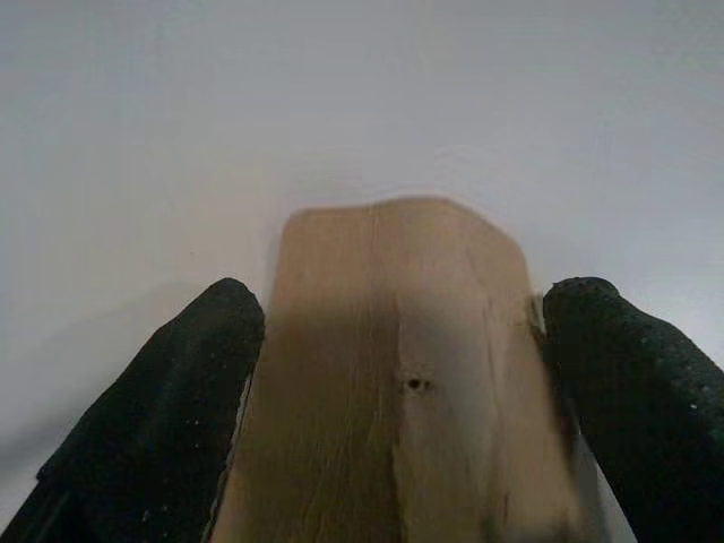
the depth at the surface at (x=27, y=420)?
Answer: approximately 9.6 cm
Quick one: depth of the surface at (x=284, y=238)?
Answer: approximately 11.6 cm
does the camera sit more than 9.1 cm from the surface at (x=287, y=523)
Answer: no
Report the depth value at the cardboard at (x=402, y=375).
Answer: approximately 8.0 cm
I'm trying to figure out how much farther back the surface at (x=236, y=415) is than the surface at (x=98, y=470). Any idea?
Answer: approximately 2.7 cm
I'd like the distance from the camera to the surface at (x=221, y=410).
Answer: approximately 7.6 cm
